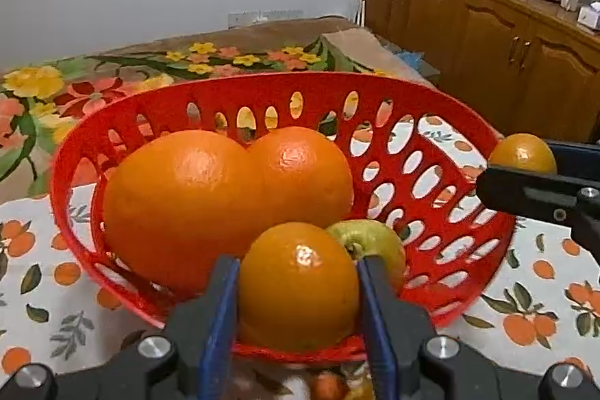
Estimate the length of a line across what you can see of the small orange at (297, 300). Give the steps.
Actual size ≈ 3.6 cm
Opposite edges: (296, 352), (301, 222)
Apparent size = √((301 - 296)² + (352 - 222)²) = 130 px
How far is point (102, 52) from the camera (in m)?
1.221
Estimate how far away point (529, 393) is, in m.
0.063
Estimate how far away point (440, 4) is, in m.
1.740
